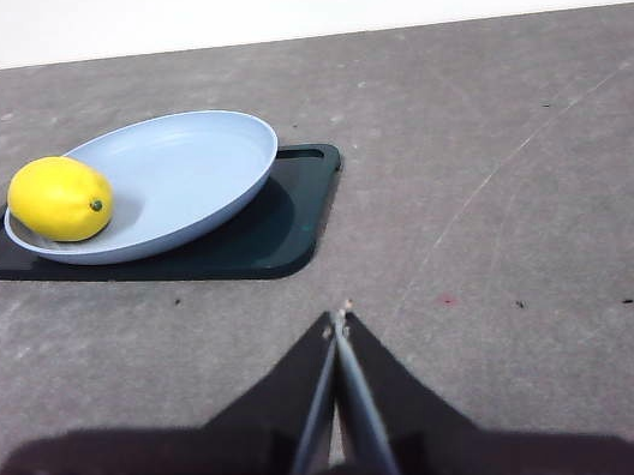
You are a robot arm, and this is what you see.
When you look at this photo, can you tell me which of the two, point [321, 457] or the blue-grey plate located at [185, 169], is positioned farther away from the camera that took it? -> the blue-grey plate located at [185, 169]
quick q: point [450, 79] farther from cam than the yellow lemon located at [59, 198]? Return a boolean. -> true
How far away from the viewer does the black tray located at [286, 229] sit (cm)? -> 36.7 cm
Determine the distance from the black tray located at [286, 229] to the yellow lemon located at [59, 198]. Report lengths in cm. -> 14.7 cm
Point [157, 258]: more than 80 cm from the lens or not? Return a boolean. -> false
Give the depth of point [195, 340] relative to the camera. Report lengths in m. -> 0.305 m
